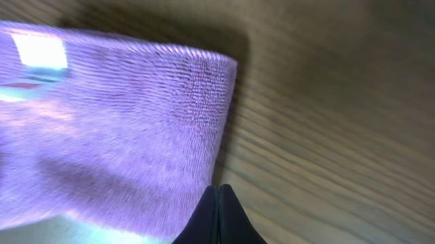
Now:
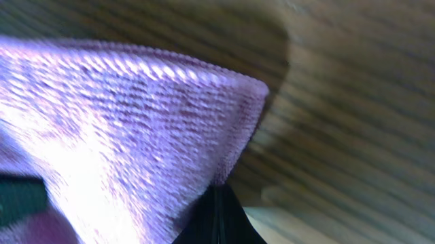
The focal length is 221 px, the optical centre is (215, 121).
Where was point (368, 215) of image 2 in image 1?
[258, 143]
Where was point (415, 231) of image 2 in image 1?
[279, 148]
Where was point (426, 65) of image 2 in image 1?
[273, 64]
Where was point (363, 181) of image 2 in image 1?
[255, 123]
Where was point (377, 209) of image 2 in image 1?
[262, 138]
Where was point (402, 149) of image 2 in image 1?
[269, 104]
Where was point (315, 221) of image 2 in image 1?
[233, 150]
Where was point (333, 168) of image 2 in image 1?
[240, 117]
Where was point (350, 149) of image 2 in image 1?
[247, 106]
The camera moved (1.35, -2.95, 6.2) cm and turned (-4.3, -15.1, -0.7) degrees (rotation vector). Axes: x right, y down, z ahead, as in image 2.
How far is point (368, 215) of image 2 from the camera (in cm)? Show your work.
In image 1: (258, 143)
Lens distortion: small
With the camera's turn undone = (258, 143) rotated by (4.3, 15.1, 0.7) degrees = (323, 128)
Parallax in y = 128 - 215 = -87 px
Pixels from centre = 128 - 121 = 7 px
Depth = (focal length · move down - pixels from centre · move ahead) / parallax = (221 · (-2.95) - 7 · 6.2) / (-87) = (-651.95 - 43.4) / (-87) = -695.35 / (-87) = 8.0 cm
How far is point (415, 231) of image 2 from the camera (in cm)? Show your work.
In image 1: (279, 148)
Lens distortion: small
With the camera's turn undone = (279, 148) rotated by (4.3, 15.1, 0.7) degrees = (348, 135)
Parallax in y = 135 - 231 = -96 px
Pixels from centre = 135 - 121 = 14 px
Depth = (focal length · move down - pixels from centre · move ahead) / parallax = (221 · (-2.95) - 14 · 6.2) / (-96) = (-651.95 - 86.8) / (-96) = -738.75 / (-96) = 7.7 cm
